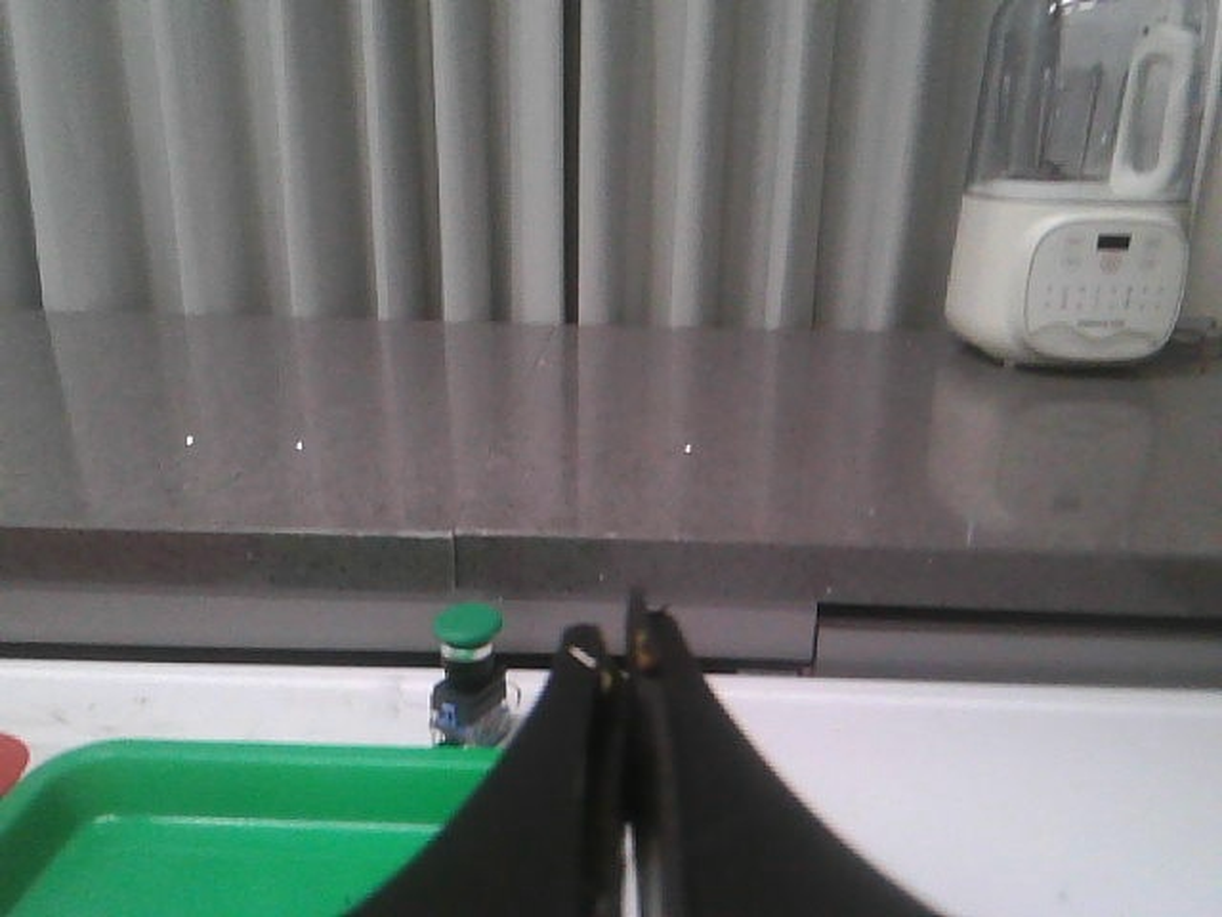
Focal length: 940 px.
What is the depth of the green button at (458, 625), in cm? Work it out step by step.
Physical span ≈ 3.5 cm
Edges: (434, 625), (501, 625)
Span in the image = 501 - 434 = 67 px
Depth = focal length * physical span / span in the image = 940 * 3.5 / 67 = 49.1 cm
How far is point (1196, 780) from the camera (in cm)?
49.9
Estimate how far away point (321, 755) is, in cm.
46.4
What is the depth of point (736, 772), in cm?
7.9
